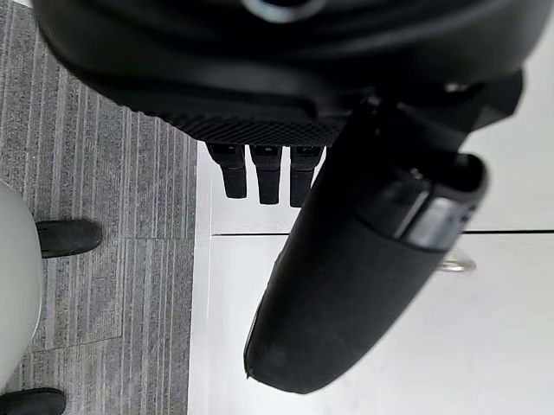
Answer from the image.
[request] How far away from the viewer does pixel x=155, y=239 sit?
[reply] Approx. 0.606 m
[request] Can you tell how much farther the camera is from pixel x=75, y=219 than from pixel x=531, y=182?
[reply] Approx. 0.314 m
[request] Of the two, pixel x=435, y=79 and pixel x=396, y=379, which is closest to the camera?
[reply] Pixel x=435, y=79
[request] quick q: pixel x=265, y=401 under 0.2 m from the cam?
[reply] No
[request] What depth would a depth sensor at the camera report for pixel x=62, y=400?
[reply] Approx. 0.482 m
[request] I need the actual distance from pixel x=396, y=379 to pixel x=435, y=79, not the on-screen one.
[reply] Approx. 0.307 m
